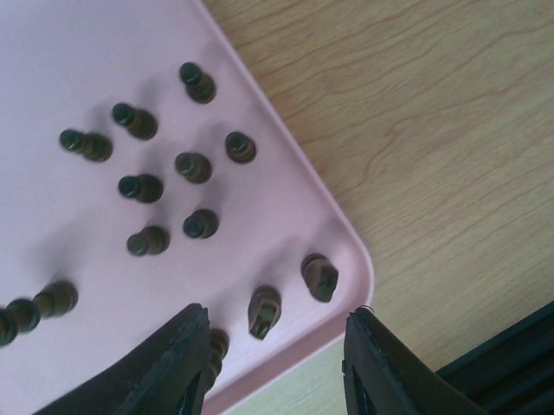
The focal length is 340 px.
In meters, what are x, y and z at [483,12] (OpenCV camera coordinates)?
(0.112, -0.106, 0.183)

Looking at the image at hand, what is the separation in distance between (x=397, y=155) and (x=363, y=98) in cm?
3.6

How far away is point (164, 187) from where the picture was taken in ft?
0.592

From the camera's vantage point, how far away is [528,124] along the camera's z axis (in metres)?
0.184

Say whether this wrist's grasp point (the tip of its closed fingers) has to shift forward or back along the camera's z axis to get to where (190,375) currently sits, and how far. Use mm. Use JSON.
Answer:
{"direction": "back", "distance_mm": 17}

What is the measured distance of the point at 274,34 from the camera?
182 millimetres

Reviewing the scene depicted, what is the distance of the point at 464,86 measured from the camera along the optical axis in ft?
0.602

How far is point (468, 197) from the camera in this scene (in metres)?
0.184

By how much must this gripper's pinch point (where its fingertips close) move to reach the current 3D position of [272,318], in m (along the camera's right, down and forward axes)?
(-0.003, 0.014, 0.050)

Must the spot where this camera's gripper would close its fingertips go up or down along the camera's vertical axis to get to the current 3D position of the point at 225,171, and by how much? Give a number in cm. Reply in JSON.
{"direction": "up", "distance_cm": 5.3}

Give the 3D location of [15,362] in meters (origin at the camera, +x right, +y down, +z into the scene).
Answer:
(-0.141, 0.084, 0.181)

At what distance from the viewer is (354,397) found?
8.3 centimetres

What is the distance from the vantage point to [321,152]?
0.601 feet

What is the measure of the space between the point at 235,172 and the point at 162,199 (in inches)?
1.63

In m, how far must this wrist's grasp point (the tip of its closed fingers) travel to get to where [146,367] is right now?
0.045

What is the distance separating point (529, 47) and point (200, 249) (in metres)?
0.210

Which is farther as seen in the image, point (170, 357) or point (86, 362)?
point (86, 362)

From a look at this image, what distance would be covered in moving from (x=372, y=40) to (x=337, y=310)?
148 millimetres

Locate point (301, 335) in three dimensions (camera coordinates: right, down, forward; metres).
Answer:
(0.013, 0.069, 0.182)

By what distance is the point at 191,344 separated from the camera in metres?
0.077

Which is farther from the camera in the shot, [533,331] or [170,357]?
[533,331]

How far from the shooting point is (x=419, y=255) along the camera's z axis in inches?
7.25

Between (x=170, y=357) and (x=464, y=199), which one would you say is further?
(x=464, y=199)

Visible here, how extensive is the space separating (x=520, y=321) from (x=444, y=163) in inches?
3.81

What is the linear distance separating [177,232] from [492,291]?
0.174 metres
